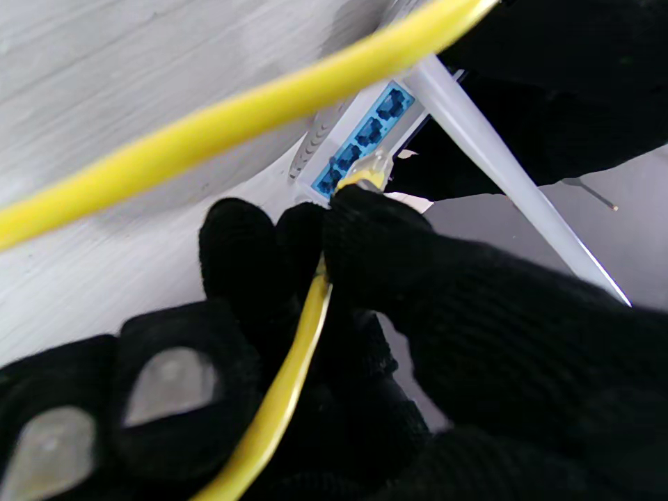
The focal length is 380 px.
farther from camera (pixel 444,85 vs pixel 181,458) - pixel 444,85
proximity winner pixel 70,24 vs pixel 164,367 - pixel 164,367
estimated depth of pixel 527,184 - 6.7 inches
